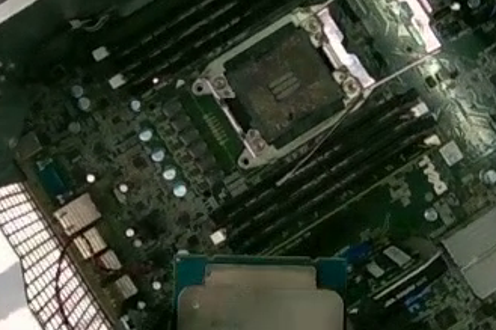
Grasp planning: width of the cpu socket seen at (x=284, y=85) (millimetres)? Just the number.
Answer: 85
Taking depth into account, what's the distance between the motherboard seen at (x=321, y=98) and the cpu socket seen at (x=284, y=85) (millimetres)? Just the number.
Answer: 26
